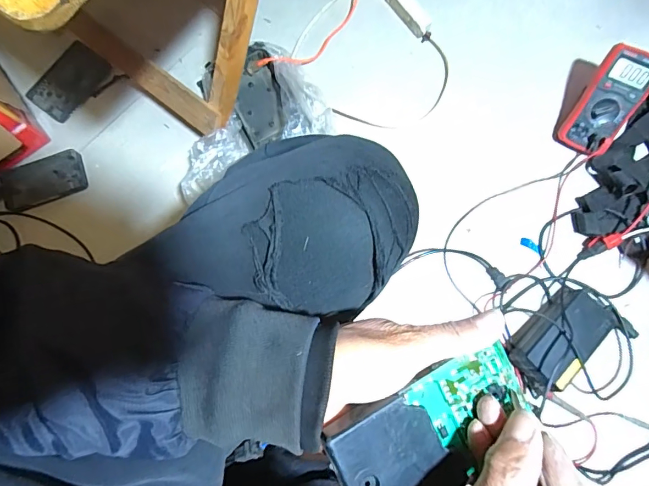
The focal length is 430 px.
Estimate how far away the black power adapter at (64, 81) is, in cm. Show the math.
Edges: (97, 54), (43, 112)
True span: about 16.2 cm
Apparent span = sqrt((97 - 43)^2 + (112 - 54)^2) = 79 px
Depth = focal length * true span / apparent span = 430 * 16.2 / 79 = 88.2 cm
